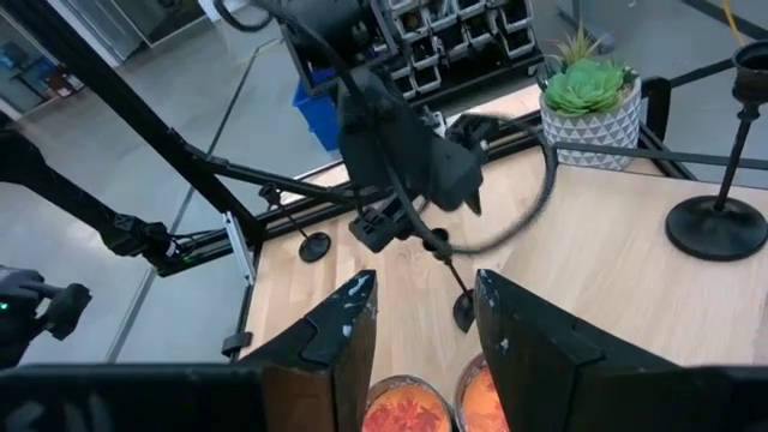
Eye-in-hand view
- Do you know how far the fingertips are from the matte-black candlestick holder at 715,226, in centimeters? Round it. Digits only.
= 35
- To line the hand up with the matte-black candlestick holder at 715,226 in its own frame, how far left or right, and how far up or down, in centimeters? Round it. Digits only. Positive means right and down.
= [27, 7]
